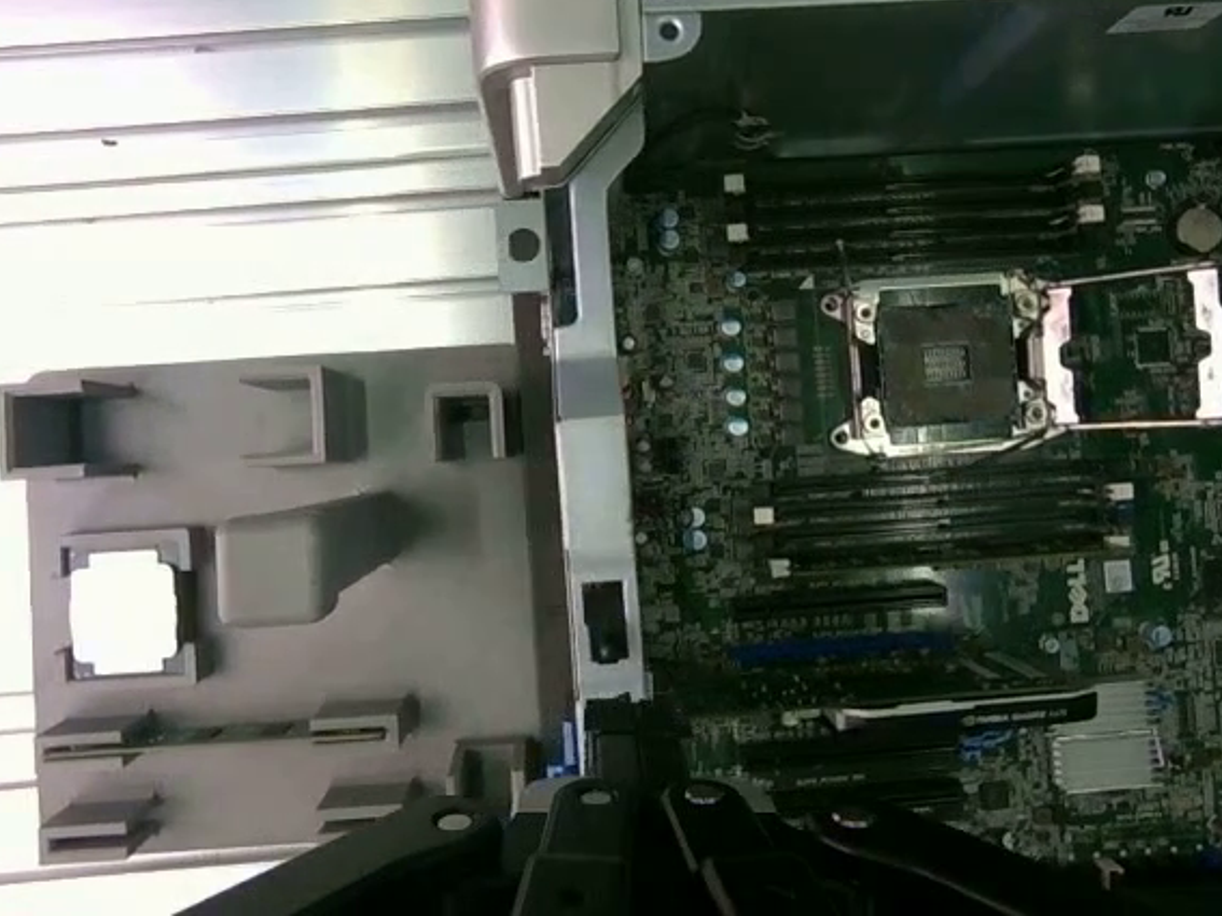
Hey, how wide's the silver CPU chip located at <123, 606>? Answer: 4.3 centimetres
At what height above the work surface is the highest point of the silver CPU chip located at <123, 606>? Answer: 1.7 centimetres
